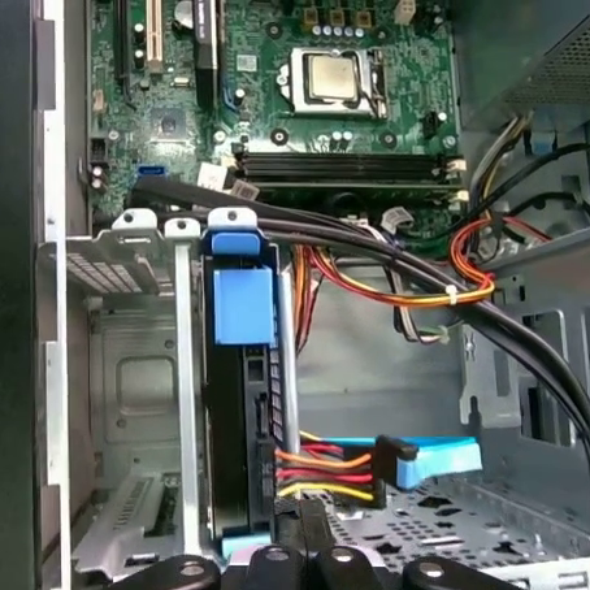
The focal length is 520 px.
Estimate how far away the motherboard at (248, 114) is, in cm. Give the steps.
Real span ≈ 24.4 cm
Edges: (90, 114), (455, 114)
Apparent span = 455 − 90 = 365 px
Distance = focal length × real span ÷ apparent span = 520 × 24.4 ÷ 365 = 34.8 cm
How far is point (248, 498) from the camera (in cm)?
17.8
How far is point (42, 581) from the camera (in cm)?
15.3
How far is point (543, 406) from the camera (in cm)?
29.0
